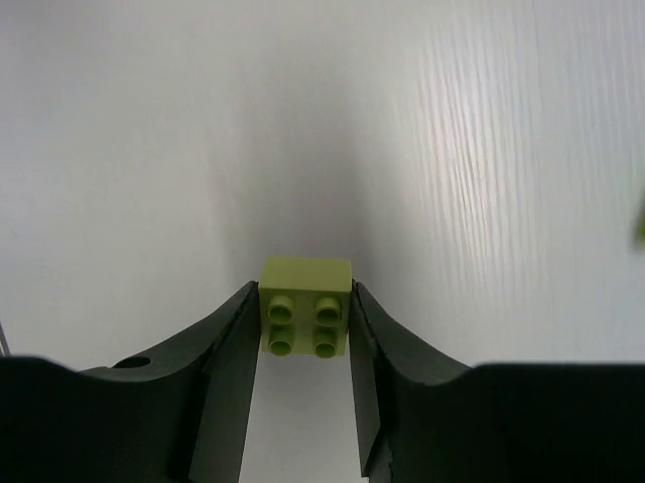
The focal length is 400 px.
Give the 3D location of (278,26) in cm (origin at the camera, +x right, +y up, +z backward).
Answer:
(-2.5, 12.7, -22.4)

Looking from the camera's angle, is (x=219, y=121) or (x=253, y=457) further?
(x=253, y=457)

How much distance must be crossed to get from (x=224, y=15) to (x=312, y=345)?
198 mm

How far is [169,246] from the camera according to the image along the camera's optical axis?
0.26 m

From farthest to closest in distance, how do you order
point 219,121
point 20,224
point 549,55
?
1. point 20,224
2. point 219,121
3. point 549,55

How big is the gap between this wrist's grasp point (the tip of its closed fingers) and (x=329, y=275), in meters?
0.01

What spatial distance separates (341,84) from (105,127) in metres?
0.16

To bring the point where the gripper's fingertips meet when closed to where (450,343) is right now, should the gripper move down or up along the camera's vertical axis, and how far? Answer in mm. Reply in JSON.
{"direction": "down", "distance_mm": 42}

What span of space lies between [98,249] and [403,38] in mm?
238

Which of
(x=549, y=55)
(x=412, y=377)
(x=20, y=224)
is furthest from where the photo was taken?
(x=20, y=224)

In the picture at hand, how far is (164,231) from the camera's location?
0.854ft

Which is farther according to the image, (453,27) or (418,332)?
(418,332)

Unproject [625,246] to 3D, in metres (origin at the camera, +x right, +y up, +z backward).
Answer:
(0.165, 0.001, -0.213)

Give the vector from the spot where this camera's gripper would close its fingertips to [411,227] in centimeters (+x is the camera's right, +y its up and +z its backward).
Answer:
(5.8, 2.8, -8.2)

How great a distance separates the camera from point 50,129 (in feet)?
0.86

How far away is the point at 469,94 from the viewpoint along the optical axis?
21.3 cm

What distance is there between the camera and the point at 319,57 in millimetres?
224

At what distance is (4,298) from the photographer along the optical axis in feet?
0.96

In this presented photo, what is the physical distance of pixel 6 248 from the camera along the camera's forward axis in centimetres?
28.5

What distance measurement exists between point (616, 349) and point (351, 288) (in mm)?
184

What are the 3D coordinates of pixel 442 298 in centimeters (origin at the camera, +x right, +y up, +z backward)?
(7.2, -3.0, -23.5)

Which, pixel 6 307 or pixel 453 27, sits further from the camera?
pixel 6 307

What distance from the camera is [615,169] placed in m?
0.21

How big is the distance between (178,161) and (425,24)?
16.5cm

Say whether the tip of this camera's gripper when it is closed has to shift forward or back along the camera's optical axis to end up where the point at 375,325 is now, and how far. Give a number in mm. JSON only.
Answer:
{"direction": "back", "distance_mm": 48}

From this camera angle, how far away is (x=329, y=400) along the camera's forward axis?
0.855 ft

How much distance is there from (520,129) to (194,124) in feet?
0.62
